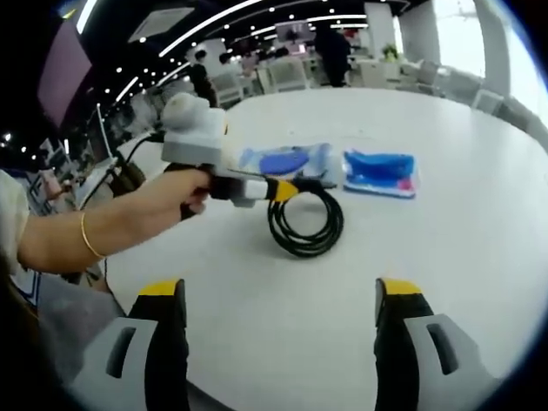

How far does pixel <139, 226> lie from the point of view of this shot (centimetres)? 14.3 cm.
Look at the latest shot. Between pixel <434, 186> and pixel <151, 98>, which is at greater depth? Pixel <151, 98>.
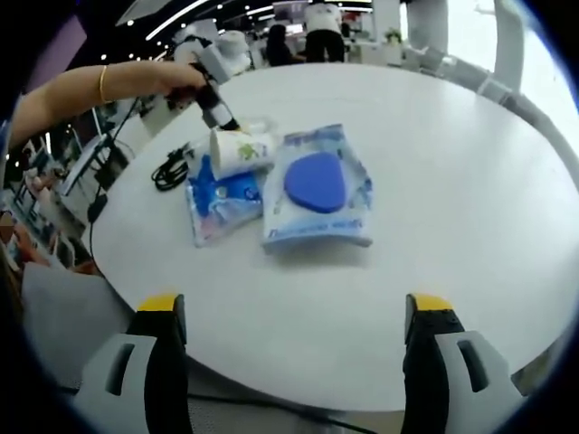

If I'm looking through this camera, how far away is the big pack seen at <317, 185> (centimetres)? 22.4 cm.
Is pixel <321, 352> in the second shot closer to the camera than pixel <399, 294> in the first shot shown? No.
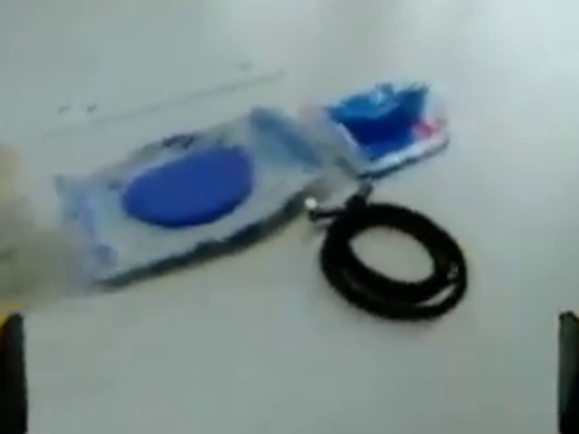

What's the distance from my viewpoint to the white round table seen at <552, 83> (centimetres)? 61.1 cm.
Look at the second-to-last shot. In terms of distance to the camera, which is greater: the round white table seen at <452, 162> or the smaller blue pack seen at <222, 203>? The round white table.
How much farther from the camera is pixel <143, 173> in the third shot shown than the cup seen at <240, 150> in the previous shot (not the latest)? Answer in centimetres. 13.1 cm.
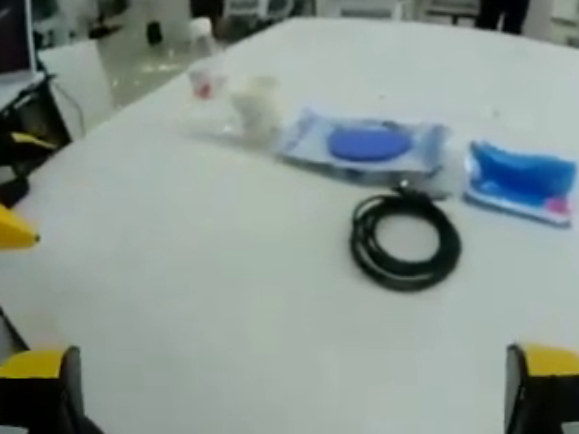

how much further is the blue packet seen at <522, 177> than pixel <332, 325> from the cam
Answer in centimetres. 6.0 cm.
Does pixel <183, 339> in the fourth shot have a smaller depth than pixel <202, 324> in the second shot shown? No.
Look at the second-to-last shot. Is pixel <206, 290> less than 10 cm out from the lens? No.
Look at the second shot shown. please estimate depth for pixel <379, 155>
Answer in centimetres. 26.8 cm.
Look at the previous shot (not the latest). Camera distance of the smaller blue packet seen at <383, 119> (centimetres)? 42.3 cm.
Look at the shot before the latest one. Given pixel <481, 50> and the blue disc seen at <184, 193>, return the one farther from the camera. Pixel <481, 50>.
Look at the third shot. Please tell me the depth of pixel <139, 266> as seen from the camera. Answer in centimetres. 29.0 cm.
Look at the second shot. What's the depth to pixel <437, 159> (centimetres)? 24.6 cm.
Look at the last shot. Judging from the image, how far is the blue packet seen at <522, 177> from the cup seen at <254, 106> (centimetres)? 33.9 cm.
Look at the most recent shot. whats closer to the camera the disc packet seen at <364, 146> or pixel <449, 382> Pixel <449, 382>.
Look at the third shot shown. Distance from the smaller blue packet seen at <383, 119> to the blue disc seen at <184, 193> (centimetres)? 20.1 cm.
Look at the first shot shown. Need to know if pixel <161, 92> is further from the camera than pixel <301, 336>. Yes.
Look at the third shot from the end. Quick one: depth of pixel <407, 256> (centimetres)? 17.2 cm.
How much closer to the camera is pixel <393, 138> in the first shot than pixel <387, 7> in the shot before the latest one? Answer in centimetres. 41.4 cm.
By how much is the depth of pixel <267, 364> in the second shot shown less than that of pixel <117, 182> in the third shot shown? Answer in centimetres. 21.5 cm.
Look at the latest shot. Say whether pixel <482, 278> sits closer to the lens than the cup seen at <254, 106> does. Yes.
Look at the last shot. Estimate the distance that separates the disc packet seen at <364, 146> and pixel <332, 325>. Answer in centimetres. 24.1 cm.
